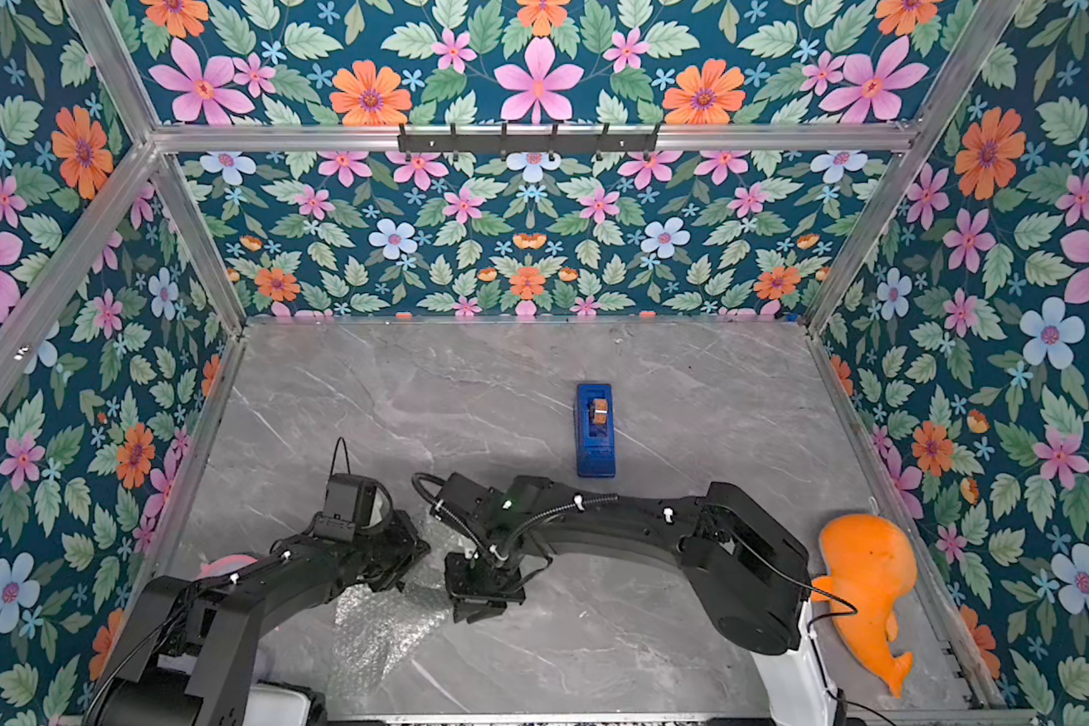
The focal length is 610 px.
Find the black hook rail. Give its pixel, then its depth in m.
(504, 142), 0.936 m
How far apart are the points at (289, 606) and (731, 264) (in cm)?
98.2
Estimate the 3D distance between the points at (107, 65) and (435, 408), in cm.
69.7
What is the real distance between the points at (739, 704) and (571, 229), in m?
0.785
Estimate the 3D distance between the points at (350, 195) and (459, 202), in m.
0.187
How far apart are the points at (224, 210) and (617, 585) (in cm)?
90.4
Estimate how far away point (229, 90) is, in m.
0.905
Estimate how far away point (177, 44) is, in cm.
85.0
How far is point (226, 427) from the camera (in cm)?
107.4
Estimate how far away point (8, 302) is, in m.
0.708
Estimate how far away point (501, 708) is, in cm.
79.0
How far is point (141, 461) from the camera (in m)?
0.966
